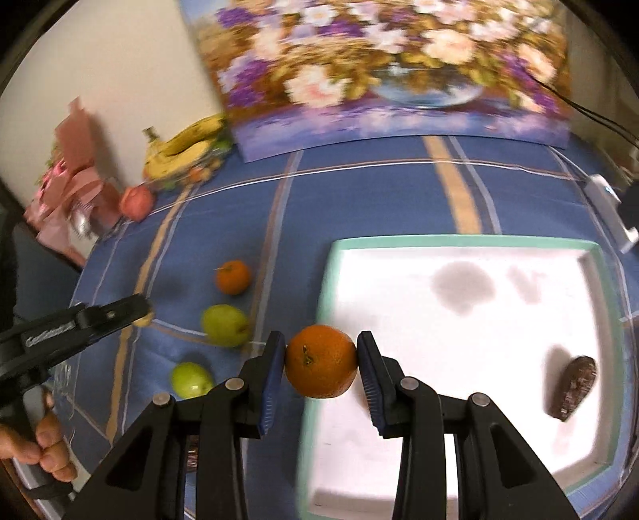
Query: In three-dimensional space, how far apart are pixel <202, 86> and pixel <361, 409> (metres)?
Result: about 0.547 m
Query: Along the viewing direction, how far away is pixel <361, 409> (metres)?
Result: about 0.166 m
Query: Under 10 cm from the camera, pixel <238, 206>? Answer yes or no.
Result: no
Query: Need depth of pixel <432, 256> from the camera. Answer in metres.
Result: about 0.203 m
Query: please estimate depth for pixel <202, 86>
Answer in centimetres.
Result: about 32.3 cm
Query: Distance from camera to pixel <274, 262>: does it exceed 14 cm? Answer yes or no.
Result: yes
